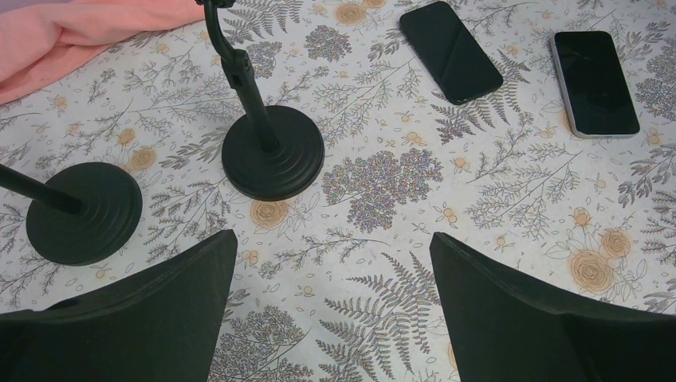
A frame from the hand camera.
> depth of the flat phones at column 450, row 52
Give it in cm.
Approx. 42.0 centimetres.
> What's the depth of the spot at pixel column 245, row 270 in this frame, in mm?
Approx. 340 millimetres.
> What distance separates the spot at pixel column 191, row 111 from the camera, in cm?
Approx. 40.7 centimetres.
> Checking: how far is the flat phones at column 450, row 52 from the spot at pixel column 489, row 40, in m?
Approx. 0.061 metres.
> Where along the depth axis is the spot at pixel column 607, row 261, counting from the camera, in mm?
Approx. 335 millimetres.
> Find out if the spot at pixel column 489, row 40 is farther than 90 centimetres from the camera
Nope.
